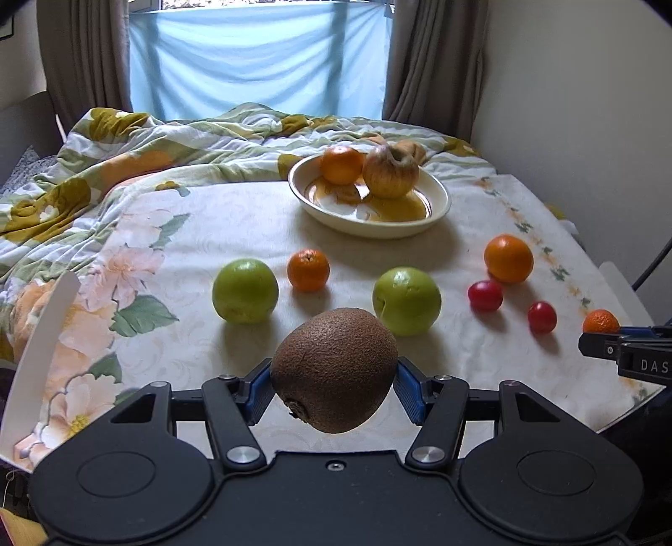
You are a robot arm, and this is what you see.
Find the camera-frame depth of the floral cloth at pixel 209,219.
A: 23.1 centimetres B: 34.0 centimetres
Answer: B: 34.0 centimetres
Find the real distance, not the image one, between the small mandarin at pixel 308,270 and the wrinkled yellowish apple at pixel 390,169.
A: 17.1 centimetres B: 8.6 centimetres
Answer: A: 17.1 centimetres
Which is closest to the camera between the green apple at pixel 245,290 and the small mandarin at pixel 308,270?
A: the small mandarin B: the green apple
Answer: B: the green apple
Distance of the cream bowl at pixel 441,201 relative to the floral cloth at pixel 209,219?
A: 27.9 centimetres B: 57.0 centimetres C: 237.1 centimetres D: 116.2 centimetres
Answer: A: 27.9 centimetres
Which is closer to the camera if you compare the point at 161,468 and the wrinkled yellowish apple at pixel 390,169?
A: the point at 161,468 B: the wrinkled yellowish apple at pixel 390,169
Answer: A: the point at 161,468
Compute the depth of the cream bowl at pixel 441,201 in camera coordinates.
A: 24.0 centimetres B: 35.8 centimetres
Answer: B: 35.8 centimetres
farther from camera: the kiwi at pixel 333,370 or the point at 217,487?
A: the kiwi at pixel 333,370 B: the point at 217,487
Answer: A: the kiwi at pixel 333,370
